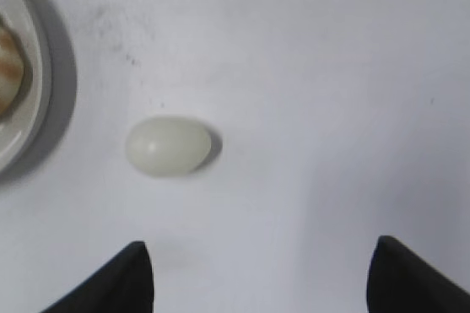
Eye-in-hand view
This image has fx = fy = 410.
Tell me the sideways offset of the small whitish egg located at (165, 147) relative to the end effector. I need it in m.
0.060m left, roughly.
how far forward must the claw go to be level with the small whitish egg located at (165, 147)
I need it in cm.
15.9cm in the pointing direction.
